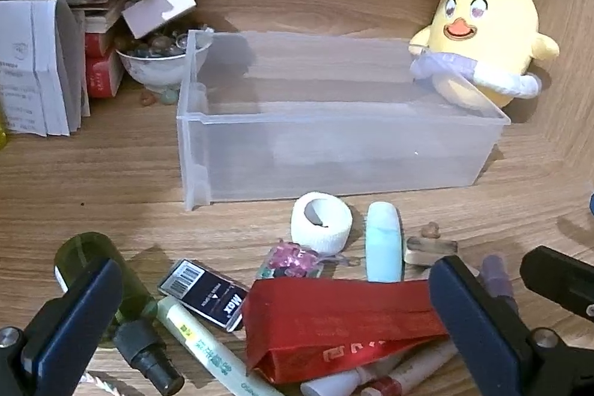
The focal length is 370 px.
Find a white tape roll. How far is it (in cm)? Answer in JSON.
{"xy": [322, 223], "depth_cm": 24.0}
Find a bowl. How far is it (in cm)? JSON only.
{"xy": [163, 60], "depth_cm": 34.1}
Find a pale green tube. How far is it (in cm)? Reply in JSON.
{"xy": [241, 373], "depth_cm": 15.1}
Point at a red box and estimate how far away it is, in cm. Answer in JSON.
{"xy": [337, 322], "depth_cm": 15.6}
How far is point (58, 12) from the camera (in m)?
0.247
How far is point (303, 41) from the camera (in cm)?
35.5
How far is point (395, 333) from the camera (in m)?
0.154
